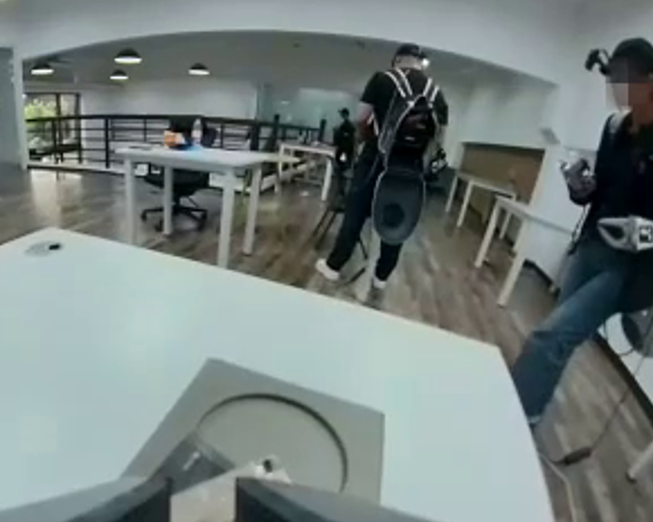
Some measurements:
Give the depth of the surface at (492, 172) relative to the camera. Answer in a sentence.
The picture puts the surface at (492, 172) at a depth of 5.25 m.

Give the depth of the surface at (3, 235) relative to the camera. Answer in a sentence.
The picture puts the surface at (3, 235) at a depth of 2.05 m.

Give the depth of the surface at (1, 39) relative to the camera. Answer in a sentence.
The picture puts the surface at (1, 39) at a depth of 3.35 m.

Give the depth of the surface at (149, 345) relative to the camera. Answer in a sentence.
The picture puts the surface at (149, 345) at a depth of 0.29 m.

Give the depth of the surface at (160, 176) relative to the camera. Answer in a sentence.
The picture puts the surface at (160, 176) at a depth of 2.59 m.

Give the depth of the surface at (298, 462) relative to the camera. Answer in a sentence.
The picture puts the surface at (298, 462) at a depth of 0.15 m.

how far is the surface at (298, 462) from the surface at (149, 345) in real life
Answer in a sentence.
distance from the surface at (149, 345) to the surface at (298, 462) is roughly 0.21 m

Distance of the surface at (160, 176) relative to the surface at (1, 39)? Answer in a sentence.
The real-world distance between the surface at (1, 39) and the surface at (160, 176) is approximately 4.58 m.

